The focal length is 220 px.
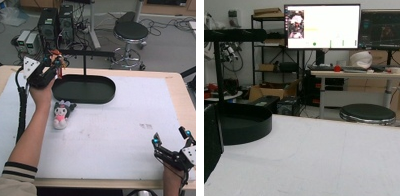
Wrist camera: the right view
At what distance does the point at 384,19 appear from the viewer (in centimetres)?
176.7

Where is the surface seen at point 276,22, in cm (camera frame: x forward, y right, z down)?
(332.7, -38.9, -114.8)

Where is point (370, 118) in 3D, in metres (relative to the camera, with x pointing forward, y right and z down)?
(1.152, 0.362, 0.109)

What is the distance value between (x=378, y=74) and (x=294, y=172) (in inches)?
51.86

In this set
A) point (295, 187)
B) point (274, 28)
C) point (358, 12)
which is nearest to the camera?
point (295, 187)

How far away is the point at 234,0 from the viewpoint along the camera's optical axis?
3.355 metres

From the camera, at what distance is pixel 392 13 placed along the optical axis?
1738 mm

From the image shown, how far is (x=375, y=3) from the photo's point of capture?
2843 millimetres

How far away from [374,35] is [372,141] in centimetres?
161.7

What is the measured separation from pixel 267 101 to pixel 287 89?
90.0cm

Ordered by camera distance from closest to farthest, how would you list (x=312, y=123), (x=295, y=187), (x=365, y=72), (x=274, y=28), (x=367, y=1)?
(x=295, y=187)
(x=312, y=123)
(x=365, y=72)
(x=367, y=1)
(x=274, y=28)

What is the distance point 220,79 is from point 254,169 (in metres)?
0.273

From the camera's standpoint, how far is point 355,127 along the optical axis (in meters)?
0.460

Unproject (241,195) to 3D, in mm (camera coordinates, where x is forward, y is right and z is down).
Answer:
(239, -68, 109)

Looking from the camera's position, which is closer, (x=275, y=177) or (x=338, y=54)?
(x=275, y=177)

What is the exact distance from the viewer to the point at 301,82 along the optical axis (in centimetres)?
305.8

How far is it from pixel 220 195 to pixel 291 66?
115.31 inches

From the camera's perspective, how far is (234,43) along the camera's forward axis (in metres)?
3.148

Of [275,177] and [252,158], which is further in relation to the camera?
[252,158]

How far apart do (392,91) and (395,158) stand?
5.598ft

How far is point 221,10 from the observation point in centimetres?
345.3

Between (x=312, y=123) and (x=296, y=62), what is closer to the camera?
(x=312, y=123)

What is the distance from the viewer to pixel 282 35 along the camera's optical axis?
323.9cm
